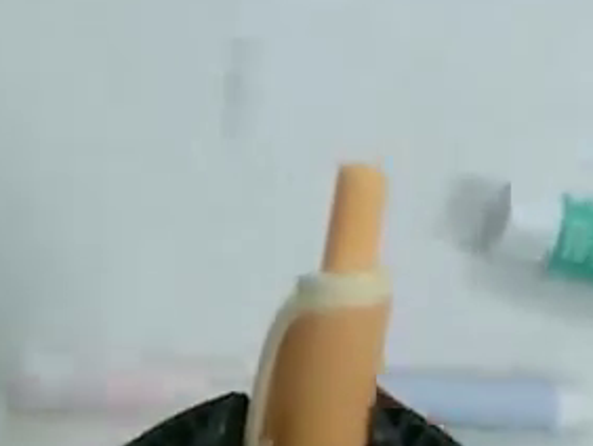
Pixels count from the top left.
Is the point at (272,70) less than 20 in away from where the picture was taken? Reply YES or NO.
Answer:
YES
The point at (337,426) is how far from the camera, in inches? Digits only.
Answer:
4.9
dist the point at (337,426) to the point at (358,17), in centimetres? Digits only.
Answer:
15.4
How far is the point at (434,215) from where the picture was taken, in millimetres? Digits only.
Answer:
250
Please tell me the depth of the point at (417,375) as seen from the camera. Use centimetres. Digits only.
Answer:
24.4
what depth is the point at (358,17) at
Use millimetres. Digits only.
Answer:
256
